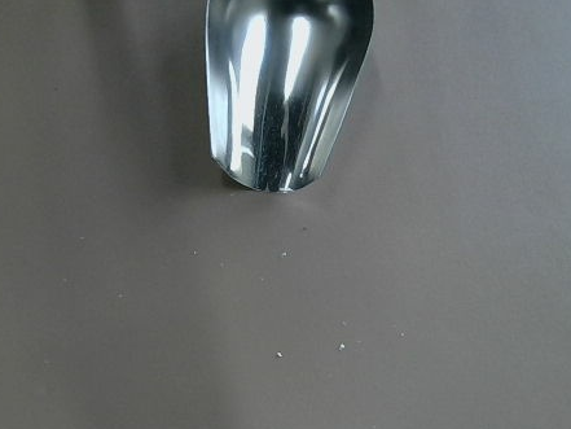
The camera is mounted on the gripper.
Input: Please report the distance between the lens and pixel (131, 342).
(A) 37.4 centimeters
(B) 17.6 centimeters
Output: (A) 37.4 centimeters
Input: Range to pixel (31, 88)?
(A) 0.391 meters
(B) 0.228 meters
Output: (A) 0.391 meters
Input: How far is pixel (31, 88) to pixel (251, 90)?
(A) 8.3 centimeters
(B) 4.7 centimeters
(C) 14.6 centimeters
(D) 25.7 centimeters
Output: (C) 14.6 centimeters
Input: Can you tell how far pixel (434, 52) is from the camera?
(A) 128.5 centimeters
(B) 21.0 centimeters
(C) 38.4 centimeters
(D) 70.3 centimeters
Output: (C) 38.4 centimeters
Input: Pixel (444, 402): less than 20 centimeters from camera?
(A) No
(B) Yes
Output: (A) No
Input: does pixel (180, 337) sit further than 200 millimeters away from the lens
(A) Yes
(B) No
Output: (A) Yes
